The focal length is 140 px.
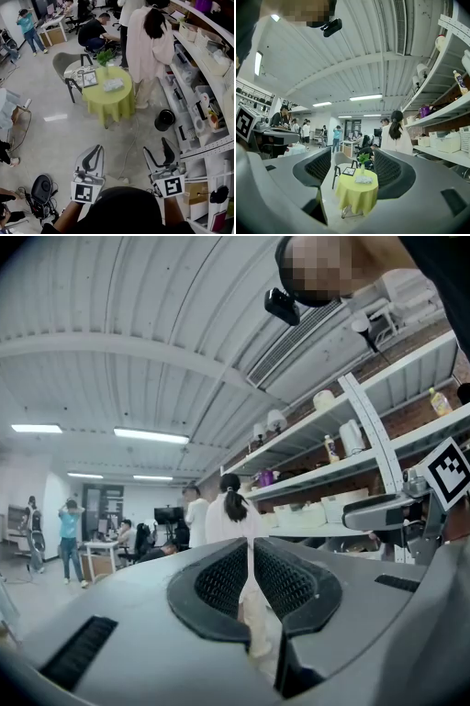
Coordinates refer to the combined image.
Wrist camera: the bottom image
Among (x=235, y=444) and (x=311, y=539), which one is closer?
(x=311, y=539)

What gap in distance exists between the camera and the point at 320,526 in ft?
3.04

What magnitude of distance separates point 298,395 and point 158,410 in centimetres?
212.9

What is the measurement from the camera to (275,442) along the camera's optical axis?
4.193 ft

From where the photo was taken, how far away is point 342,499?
823mm

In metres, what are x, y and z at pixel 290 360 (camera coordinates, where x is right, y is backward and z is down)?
(0.564, -1.164, -1.177)

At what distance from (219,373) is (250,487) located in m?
1.40

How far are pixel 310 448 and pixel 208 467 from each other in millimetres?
3710

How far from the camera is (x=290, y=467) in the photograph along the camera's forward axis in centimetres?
185.8

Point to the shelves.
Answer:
(334,472)

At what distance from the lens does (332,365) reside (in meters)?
1.09

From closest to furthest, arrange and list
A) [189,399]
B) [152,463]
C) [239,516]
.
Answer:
[239,516]
[189,399]
[152,463]

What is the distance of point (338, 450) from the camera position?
50.85 inches

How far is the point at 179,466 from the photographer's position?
179.39 inches

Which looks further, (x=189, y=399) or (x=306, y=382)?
(x=189, y=399)

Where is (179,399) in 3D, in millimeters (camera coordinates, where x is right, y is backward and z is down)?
(-855, -1914, -1084)

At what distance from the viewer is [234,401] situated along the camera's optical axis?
2.12m

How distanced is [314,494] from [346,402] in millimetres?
1127
